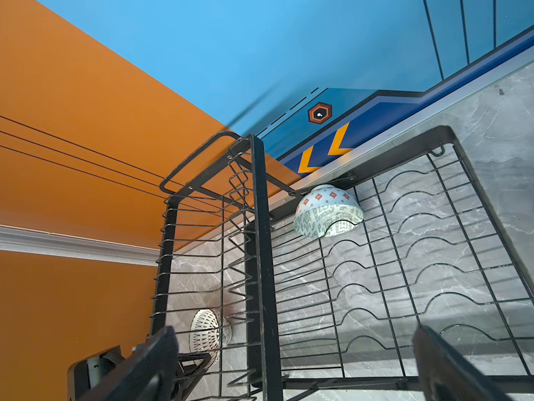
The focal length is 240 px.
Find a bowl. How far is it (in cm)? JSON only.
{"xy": [336, 220], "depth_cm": 42.2}
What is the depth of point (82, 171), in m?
0.462
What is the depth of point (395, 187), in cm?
39.2
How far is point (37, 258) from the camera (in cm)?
62.8
